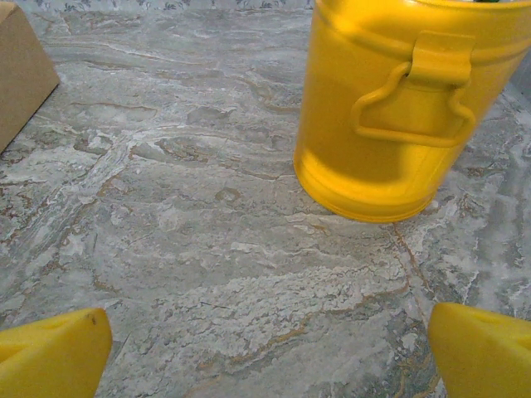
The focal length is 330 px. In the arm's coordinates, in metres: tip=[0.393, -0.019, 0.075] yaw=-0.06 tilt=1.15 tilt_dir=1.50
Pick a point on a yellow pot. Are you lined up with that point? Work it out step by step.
Yellow pot: pixel (390, 116)
Where the gripper would land, going straight down: (268, 370)
Error right in the image ≈ 0.048 m
Error up in the image ≈ 0.072 m
Image right, in the arm's axes = (cos(yaw), sin(yaw)) = (cos(-0.06), sin(-0.06)) = (0.998, -0.060)
Image up, in the arm's axes = (-sin(yaw), cos(yaw)) = (0.060, 0.998)
Move = error right · image right + error up · image up = 0.048 · (0.998, -0.060) + 0.072 · (0.060, 0.998) = (0.052, 0.069) m
New position = tip + move = (0.393, -0.019) + (0.052, 0.069) = (0.445, 0.050) m
Length of the move = √(0.052² + 0.069²) = 0.086 m
Lined up (within 0.02 m)? 0.086 ≥ 0.02, so no
